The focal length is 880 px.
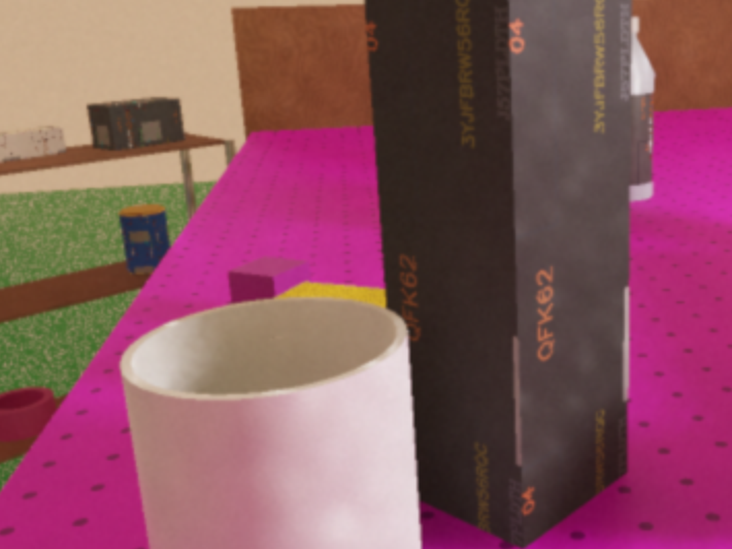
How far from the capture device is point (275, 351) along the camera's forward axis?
329 millimetres

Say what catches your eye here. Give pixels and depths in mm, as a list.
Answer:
- box (508,230): 284 mm
- mug (277,483): 252 mm

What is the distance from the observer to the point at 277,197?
3.174 feet

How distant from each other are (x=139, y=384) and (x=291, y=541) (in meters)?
0.061

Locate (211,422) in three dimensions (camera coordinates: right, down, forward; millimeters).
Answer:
(-40, 39, 248)

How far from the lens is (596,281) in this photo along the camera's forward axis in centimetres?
31.8

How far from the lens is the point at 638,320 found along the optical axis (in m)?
0.526

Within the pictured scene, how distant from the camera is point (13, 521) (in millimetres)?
378

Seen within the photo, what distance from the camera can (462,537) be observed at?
0.329 m

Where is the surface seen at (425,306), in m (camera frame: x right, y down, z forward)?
(0.022, 0.012, 0.324)

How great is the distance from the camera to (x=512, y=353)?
296mm

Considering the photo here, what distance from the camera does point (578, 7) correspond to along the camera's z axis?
28.4cm
